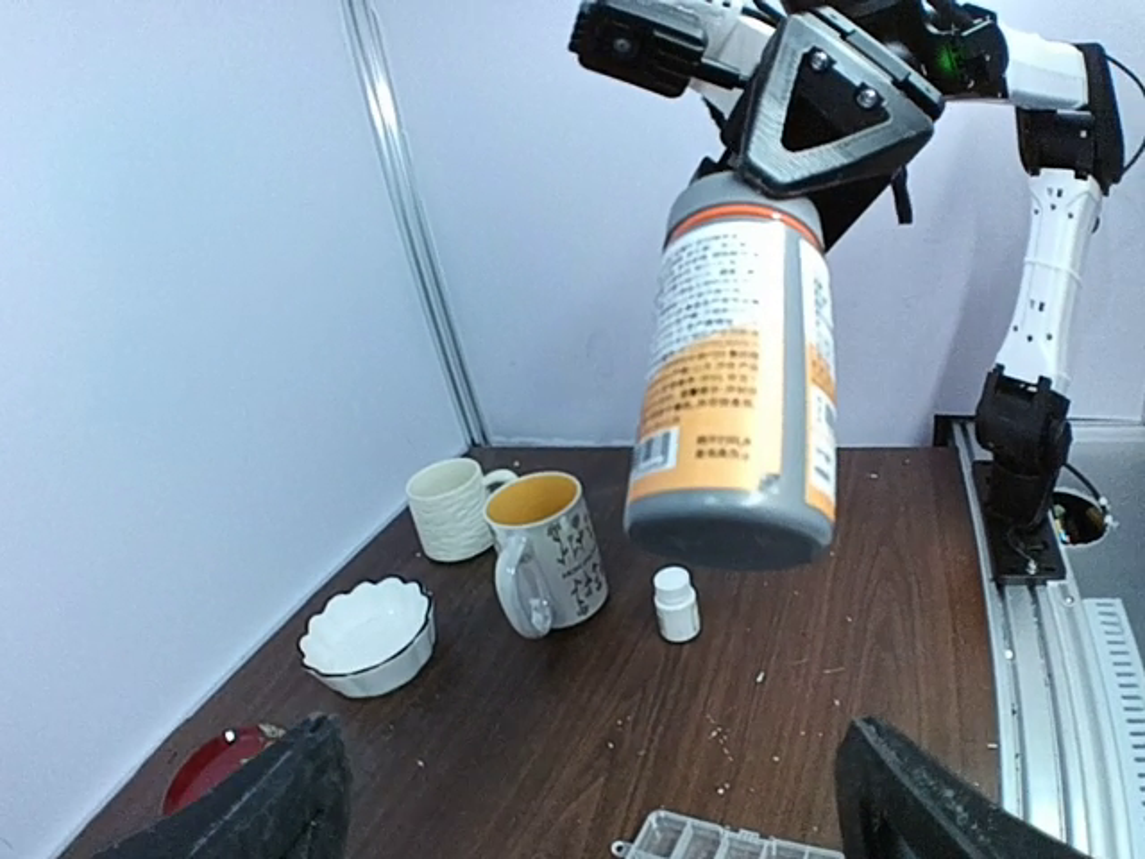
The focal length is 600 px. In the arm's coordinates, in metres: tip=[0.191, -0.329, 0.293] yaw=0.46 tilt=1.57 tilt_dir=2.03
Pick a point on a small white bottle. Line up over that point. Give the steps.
Small white bottle: pixel (677, 607)
Going straight down, the gripper lands: below the picture
Gap right in the picture ≈ 0.013 m
Gap up in the picture ≈ 0.310 m
Picture right, in the arm's axes = (cos(yaw), sin(yaw)) = (cos(0.46), sin(0.46)) = (0.896, 0.444)
Picture up, in the arm's axes = (-sin(yaw), cos(yaw)) = (-0.444, 0.896)
Move = gap right × picture right + gap up × picture up = 0.013 × (0.896, 0.444) + 0.310 × (-0.444, 0.896) = (-0.126, 0.284) m
Goal = tip + move = (0.191, -0.329) + (-0.126, 0.284) = (0.065, -0.045) m
Length of the move = √((-0.126)² + 0.284²) = 0.311 m
Lined up before moving (within 0.02 m)? 0.311 ≥ 0.02, so no
